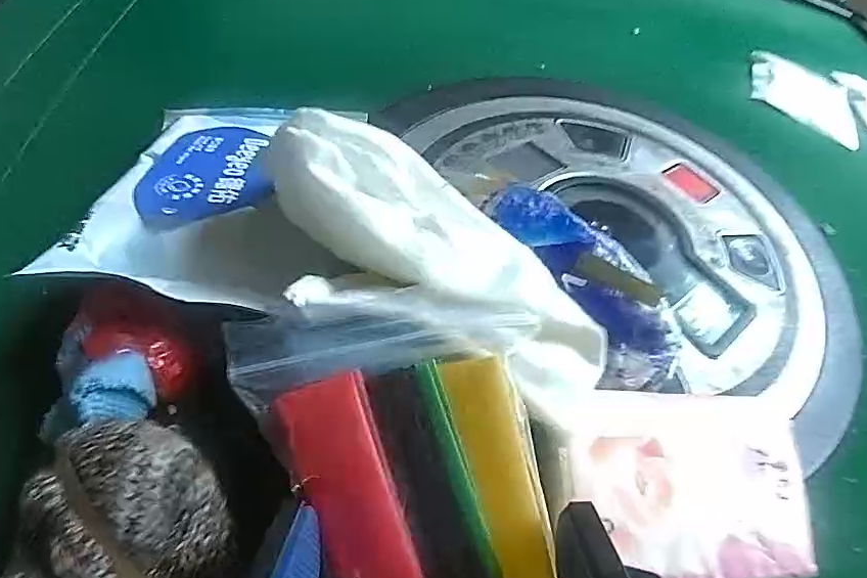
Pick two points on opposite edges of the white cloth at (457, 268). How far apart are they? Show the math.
Physical span ≈ 9.9 cm
Endpoints: (278, 128), (598, 379)
Span in the image = √((598 − 278)² + (379 − 128)²) = 407 px
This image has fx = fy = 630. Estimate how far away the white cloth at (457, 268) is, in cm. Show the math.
Depth = focal length × physical span ÷ span in the image = 630 × 9.9 ÷ 407 = 15.3 cm
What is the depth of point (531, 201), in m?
0.189
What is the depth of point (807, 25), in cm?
45.8
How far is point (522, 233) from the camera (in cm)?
18.2
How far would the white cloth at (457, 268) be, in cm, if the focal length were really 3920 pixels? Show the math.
Depth = focal length × physical span ÷ span in the image = 3920 × 9.9 ÷ 407 = 95.4 cm
